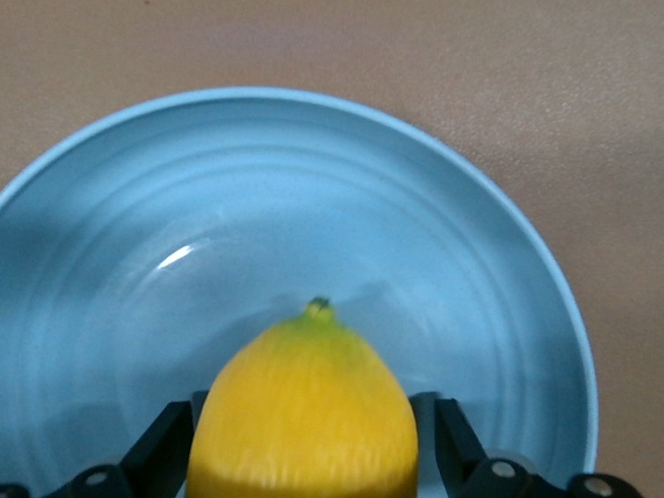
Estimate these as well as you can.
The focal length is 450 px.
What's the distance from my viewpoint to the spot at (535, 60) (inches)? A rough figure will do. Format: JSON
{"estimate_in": 5}
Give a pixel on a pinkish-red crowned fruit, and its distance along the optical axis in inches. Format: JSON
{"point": null, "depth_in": null}
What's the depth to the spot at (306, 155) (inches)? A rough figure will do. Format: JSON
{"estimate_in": 5}
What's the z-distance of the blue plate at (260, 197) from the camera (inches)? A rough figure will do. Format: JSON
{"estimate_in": 6}
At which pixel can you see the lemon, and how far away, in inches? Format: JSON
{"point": [302, 420], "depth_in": 4}
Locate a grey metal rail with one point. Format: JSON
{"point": null}
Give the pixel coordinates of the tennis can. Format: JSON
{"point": null}
